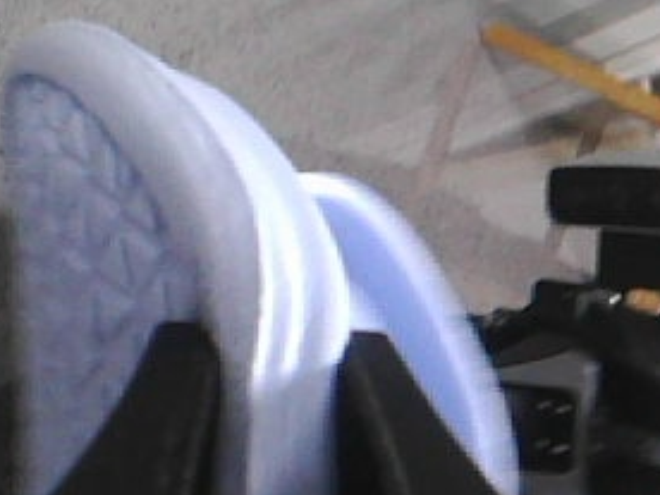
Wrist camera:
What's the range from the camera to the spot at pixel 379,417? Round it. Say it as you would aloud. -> ten centimetres
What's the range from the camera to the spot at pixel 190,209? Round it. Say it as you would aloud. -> twelve centimetres
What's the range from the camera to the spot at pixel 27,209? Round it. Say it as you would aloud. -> seventeen centimetres
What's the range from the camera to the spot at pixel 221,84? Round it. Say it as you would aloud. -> fifty-two centimetres
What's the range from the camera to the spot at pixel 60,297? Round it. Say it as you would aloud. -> sixteen centimetres
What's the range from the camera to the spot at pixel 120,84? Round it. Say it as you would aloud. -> fourteen centimetres
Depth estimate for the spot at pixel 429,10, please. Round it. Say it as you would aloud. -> eighty-six centimetres
